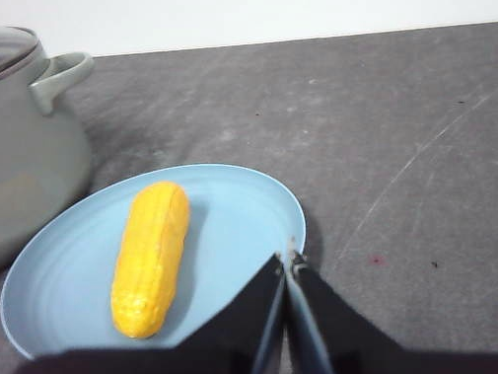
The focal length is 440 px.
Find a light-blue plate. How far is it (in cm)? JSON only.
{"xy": [247, 217], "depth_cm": 35.0}
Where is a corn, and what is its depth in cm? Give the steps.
Position in the image: (148, 260)
Endpoints: (120, 253), (179, 265)
Apparent size = sqrt((179 - 120)^2 + (265 - 253)^2) = 60 px
Actual size: about 3.7 cm
Distance from the camera = focal length * actual size / apparent size = 440 * 3.7 / 60 = 27.1 cm
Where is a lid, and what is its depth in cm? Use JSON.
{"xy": [1, 40], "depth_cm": 40.3}
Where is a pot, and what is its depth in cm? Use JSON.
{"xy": [28, 151], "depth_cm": 32.1}
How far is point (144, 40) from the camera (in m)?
0.797
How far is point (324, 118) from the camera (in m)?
0.490
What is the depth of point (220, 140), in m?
0.480
